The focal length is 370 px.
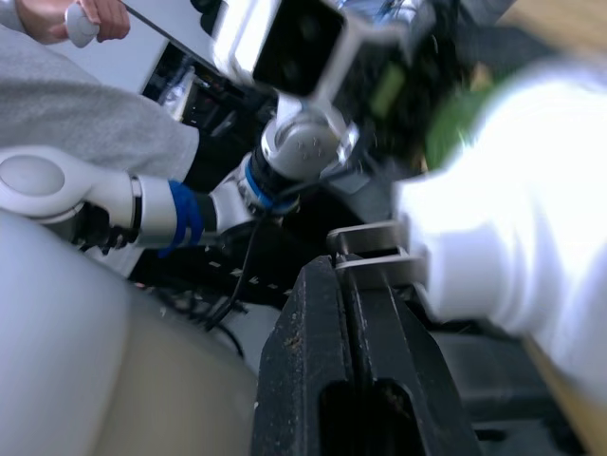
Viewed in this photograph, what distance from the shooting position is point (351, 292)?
0.074 m

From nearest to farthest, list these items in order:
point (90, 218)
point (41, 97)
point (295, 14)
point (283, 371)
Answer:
point (283, 371) → point (295, 14) → point (90, 218) → point (41, 97)

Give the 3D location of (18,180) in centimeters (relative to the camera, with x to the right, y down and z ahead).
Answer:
(-20.5, -3.4, 25.9)

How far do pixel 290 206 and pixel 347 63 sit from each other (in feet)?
0.742

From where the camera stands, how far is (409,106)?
0.548 ft

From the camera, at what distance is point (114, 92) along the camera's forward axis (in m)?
0.680

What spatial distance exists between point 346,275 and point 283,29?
0.112m

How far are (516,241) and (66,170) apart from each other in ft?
1.048

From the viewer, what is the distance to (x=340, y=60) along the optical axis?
15.8 cm

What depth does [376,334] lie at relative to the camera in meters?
0.064

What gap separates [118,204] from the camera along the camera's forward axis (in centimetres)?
30.9

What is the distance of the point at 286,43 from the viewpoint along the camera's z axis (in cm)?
14.7

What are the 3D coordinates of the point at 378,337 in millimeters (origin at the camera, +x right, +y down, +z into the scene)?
(13, 19, 64)

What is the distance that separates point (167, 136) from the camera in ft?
2.422

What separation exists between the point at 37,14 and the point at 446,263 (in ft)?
2.605

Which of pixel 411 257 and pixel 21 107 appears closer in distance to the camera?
pixel 411 257

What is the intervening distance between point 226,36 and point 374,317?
0.476ft

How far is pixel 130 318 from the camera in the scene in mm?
235

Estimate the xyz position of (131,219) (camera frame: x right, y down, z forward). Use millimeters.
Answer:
(-150, -7, 316)

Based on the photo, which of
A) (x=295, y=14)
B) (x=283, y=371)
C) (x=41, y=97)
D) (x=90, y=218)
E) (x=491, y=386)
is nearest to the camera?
(x=283, y=371)

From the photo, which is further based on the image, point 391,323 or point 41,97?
point 41,97

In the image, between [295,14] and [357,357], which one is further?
[295,14]

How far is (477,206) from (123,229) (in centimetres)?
31.0
